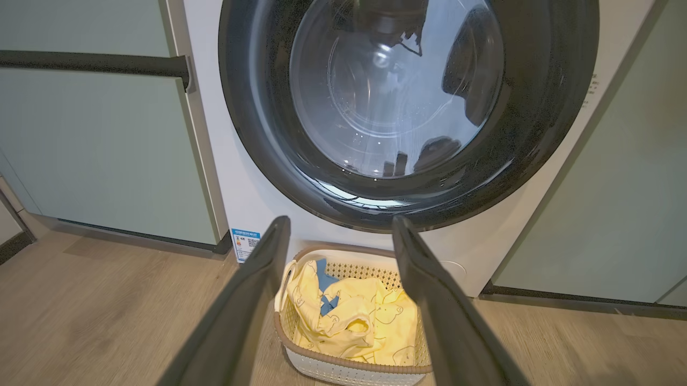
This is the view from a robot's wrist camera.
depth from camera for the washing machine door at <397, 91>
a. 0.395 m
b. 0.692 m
a
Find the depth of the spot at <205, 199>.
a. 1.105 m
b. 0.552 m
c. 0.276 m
b
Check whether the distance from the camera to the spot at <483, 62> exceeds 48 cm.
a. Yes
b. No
b
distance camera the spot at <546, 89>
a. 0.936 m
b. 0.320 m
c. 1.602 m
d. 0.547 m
b
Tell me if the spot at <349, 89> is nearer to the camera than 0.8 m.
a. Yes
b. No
a
